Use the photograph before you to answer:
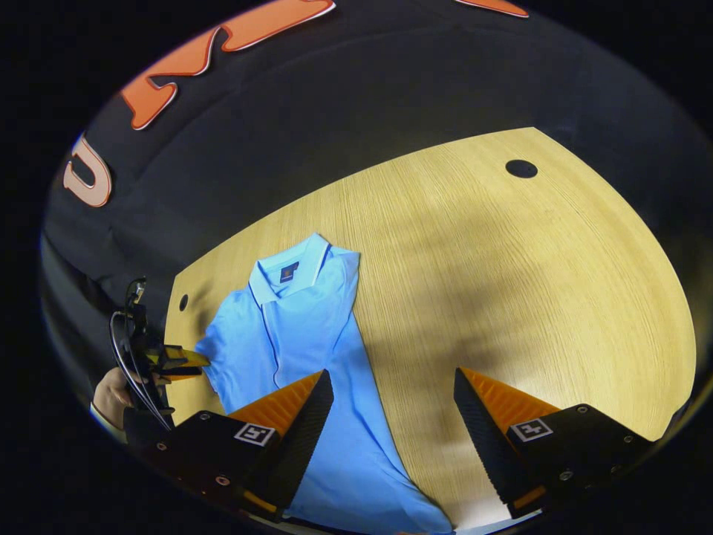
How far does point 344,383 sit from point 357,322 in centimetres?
8.5

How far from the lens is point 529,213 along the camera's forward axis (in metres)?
0.247

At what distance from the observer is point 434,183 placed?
1.147 feet

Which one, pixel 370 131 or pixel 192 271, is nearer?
pixel 370 131

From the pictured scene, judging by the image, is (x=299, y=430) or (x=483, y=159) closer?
(x=299, y=430)

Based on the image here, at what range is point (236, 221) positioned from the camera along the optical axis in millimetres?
515

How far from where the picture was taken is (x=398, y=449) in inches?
7.01

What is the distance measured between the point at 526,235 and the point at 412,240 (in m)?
0.152

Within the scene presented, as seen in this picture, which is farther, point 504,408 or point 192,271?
point 192,271

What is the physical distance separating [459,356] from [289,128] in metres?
0.438

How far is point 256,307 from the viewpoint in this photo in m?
0.369

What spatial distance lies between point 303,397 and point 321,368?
16.5 centimetres

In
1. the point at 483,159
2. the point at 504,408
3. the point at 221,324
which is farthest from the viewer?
the point at 221,324

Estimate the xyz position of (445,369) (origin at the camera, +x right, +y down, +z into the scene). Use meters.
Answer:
(0.086, 0.117, 0.207)

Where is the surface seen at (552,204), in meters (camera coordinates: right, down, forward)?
(0.265, -0.103, 0.235)

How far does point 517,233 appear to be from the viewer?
0.243 meters

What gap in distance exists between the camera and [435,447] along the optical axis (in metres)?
0.163

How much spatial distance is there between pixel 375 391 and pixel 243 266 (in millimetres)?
384

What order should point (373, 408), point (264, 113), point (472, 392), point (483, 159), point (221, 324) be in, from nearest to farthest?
point (472, 392) → point (373, 408) → point (264, 113) → point (483, 159) → point (221, 324)

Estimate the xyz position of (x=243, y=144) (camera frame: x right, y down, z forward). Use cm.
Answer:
(-20.4, -23.8, 32.8)

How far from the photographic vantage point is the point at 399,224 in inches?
13.20

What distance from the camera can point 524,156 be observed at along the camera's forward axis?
29.6cm

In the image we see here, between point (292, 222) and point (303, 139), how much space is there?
0.607ft
